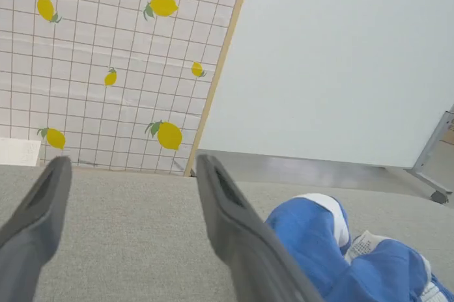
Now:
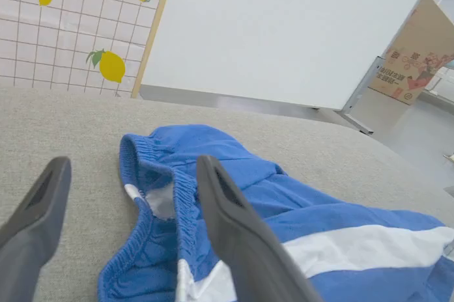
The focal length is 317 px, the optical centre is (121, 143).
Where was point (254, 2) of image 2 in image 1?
[307, 67]
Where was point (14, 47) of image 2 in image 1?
[81, 122]
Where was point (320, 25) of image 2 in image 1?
[378, 84]
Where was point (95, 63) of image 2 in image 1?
[153, 133]
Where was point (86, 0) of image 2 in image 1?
[146, 78]
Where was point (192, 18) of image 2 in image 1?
[245, 85]
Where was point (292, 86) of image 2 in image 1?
[355, 145]
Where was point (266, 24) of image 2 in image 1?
[320, 86]
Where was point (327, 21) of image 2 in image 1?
[386, 80]
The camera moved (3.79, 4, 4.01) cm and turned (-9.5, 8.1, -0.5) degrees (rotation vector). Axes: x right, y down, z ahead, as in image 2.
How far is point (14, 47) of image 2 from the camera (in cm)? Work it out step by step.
In image 1: (81, 122)
Lens distortion: small
Without the rotation = (81, 122) rotated by (9.5, -8.1, 0.5) degrees = (33, 66)
Parallax in x = 33 - 14 = 19 px
Pixels from centre = 33 - 121 = -88 px
Depth = (focal length * move right - pixels from centre * move ahead) / parallax = (317 * 3.79 - (-88) * 4.01) / 19 = (1201.43 - (-352.88)) / 19 = 1554.31 / 19 = 81.8 cm
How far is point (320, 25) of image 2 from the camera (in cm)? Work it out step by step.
In image 1: (378, 84)
Lens distortion: too large to triangulate
Estimated depth: about 118.9 cm
